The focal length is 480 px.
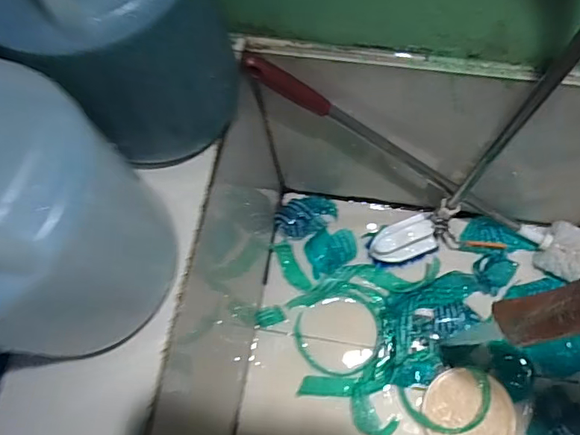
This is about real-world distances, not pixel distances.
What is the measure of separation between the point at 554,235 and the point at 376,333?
302 mm

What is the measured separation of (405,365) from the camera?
0.700m

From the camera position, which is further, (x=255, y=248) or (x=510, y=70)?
(x=255, y=248)

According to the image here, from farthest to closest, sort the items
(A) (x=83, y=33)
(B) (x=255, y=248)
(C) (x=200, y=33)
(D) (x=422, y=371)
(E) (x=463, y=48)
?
(B) (x=255, y=248) → (D) (x=422, y=371) → (E) (x=463, y=48) → (C) (x=200, y=33) → (A) (x=83, y=33)

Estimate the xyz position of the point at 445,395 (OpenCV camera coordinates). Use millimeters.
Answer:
(222, 254, 680)

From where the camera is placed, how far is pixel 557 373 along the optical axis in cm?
67.2

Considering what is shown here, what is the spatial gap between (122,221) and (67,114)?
7.7cm

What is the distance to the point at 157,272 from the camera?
371 mm

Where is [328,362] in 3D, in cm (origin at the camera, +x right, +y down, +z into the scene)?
(5.8, 22.0, 73.1)

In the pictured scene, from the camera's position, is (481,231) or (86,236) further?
(481,231)

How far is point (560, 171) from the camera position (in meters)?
0.726

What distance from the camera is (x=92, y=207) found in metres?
0.270

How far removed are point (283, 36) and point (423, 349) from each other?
1.634ft

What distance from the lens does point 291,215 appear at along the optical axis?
0.747 metres

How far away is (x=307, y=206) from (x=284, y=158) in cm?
9.2

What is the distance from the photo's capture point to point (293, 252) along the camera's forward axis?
76.3 centimetres

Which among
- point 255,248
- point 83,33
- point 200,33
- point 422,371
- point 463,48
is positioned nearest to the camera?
point 83,33

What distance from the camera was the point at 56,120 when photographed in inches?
9.87

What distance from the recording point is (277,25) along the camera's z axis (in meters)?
0.456

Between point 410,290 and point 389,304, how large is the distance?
40mm

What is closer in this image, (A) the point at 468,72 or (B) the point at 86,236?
(B) the point at 86,236

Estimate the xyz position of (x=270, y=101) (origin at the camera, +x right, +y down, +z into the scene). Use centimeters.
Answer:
(-2.3, -14.0, 58.3)

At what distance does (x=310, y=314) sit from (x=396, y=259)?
0.158 meters
